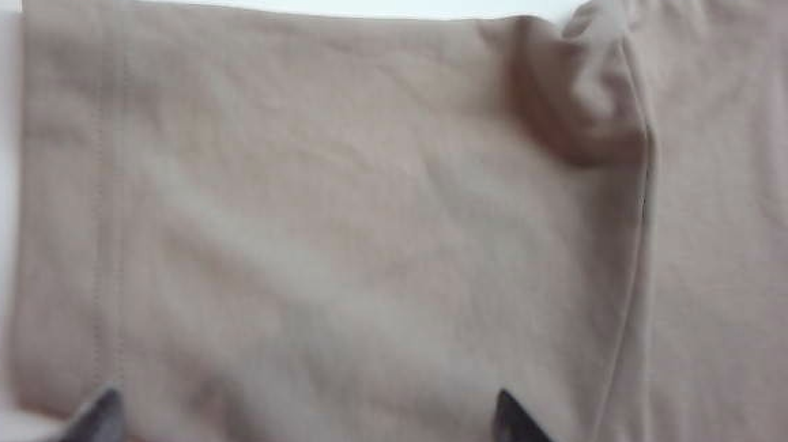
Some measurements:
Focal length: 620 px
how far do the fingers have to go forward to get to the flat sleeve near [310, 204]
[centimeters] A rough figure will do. 11
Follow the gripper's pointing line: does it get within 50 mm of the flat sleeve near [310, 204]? yes
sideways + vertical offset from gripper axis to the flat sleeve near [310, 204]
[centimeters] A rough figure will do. 1 left / 3 down
